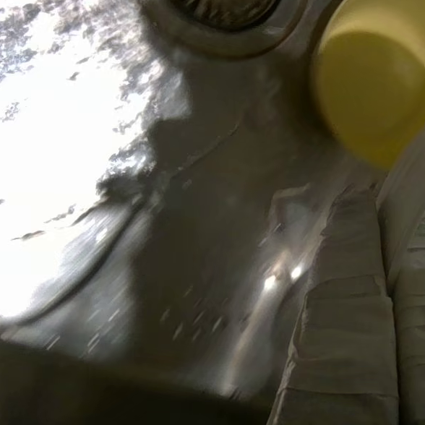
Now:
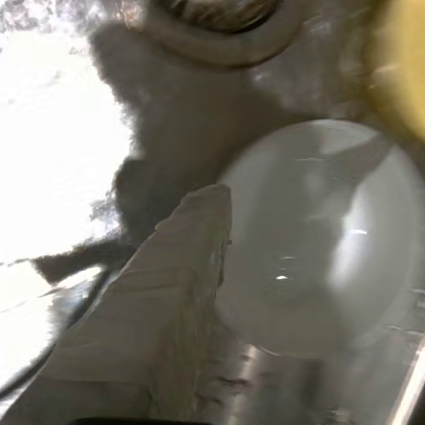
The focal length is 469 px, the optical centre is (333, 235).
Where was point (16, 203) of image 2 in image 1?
[49, 156]
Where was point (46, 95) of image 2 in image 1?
[79, 69]
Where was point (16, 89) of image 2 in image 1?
[55, 63]
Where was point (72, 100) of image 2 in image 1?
[100, 75]
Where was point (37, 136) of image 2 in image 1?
[70, 103]
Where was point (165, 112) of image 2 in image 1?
[176, 91]
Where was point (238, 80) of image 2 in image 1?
[239, 68]
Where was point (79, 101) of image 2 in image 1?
[106, 76]
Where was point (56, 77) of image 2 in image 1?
[88, 55]
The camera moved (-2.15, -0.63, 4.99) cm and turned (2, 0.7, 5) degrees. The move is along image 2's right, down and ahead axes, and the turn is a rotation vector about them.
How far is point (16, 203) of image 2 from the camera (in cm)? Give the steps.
Match in image 1: (49, 156)
Lens distortion: small
With the camera's turn undone = (49, 156) rotated by (-2, -0.7, -5) degrees = (37, 198)
Shift in x = 37 − 16 = 21 px
Pixels from centre = 37 − 333 = -296 px
Depth = (focal length × move right − pixels from centre × move ahead) ÷ shift = (469 × (-2.15) − (-296) × 4.99) ÷ 21 = (-1008.35 − (-1477.04)) ÷ 21 = 468.69 ÷ 21 = 22.3 cm
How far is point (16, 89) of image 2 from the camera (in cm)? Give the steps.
Match in image 1: (55, 63)
Lens distortion: small
With the camera's turn undone = (55, 63) rotated by (-2, -0.7, -5) degrees = (37, 105)
Shift in x = 37 − 16 = 21 px
Pixels from centre = 37 − 333 = -296 px
Depth = (focal length × move right − pixels from centre × move ahead) ÷ shift = (469 × (-2.15) − (-296) × 4.99) ÷ 21 = (-1008.35 − (-1477.04)) ÷ 21 = 468.69 ÷ 21 = 22.3 cm
